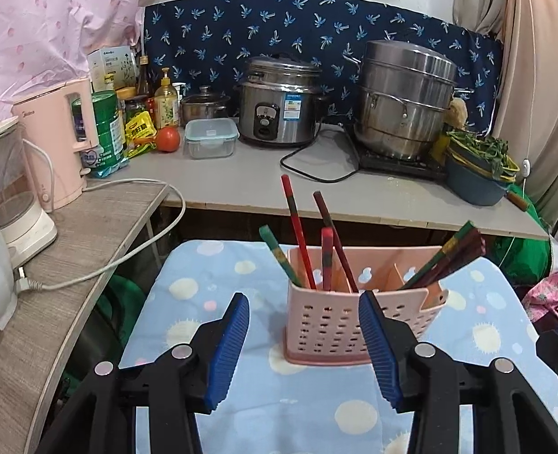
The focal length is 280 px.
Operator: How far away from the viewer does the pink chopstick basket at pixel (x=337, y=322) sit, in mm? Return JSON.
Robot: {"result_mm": 267}
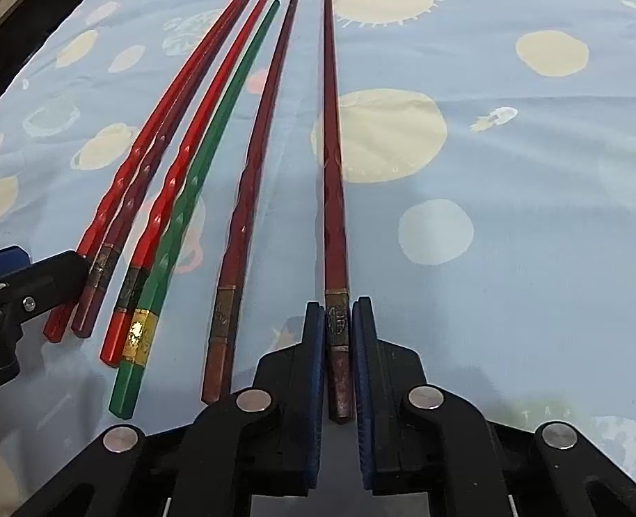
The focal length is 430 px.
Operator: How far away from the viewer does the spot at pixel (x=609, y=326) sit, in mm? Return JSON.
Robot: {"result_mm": 105}
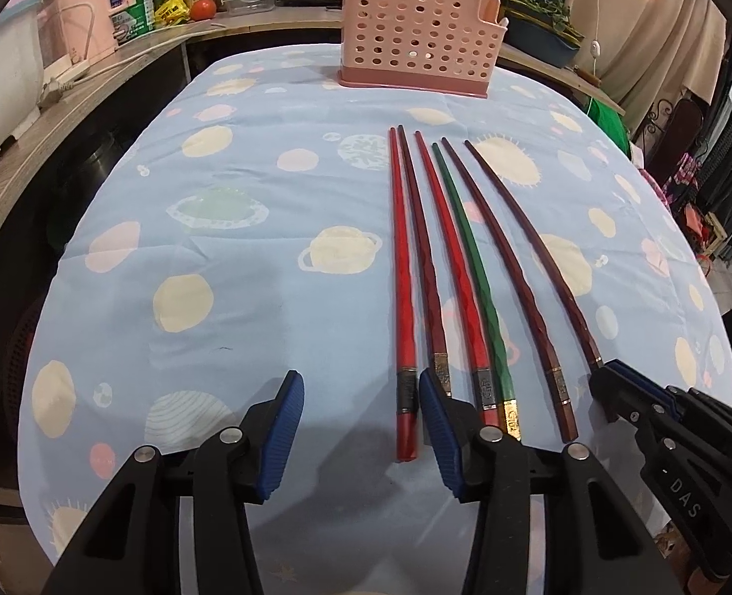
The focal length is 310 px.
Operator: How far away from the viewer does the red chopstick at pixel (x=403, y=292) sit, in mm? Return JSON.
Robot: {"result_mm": 150}
